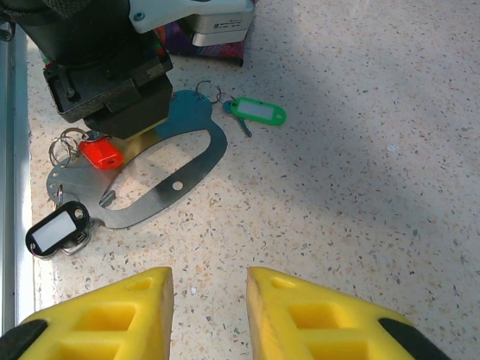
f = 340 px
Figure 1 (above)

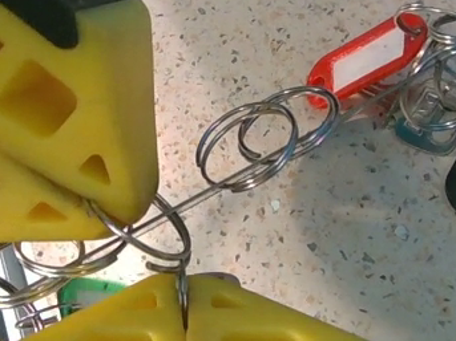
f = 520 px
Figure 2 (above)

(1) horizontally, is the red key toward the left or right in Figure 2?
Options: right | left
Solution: right
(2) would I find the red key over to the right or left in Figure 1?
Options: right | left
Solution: left
